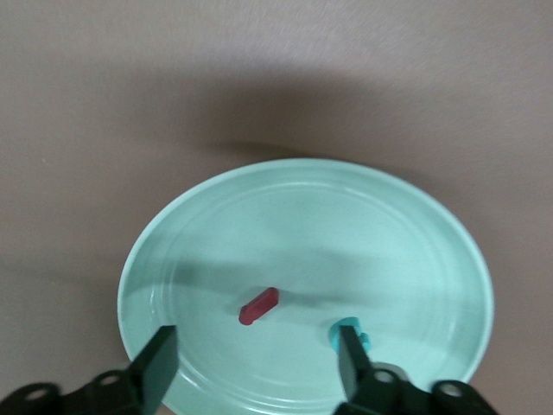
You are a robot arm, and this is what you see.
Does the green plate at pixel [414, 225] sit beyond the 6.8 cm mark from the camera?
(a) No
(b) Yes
b
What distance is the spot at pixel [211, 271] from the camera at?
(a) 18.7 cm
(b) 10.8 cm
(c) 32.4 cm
a
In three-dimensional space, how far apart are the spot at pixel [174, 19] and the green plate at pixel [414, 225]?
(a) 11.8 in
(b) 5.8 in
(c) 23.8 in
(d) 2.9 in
b
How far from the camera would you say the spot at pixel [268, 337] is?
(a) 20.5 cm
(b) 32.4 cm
a
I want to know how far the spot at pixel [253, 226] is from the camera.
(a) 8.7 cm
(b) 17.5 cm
b
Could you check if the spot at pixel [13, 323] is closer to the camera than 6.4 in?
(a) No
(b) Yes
a
